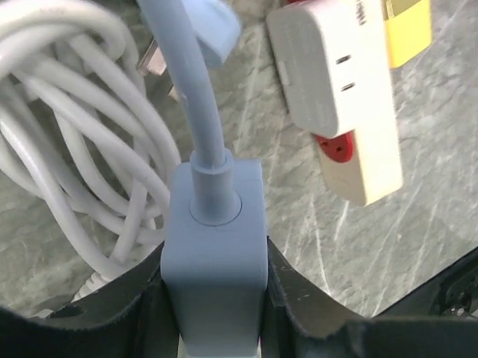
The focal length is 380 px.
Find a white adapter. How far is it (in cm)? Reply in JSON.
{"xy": [313, 32], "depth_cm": 17.0}
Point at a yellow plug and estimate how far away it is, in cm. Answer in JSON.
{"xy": [406, 0], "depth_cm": 22.8}
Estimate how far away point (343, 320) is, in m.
0.072
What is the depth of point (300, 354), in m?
0.061
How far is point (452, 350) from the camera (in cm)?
3.2
